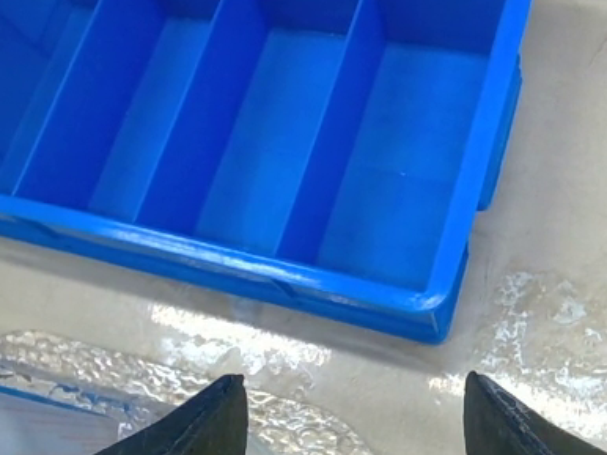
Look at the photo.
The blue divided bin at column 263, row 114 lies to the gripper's left.
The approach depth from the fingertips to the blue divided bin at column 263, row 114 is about 271 mm.
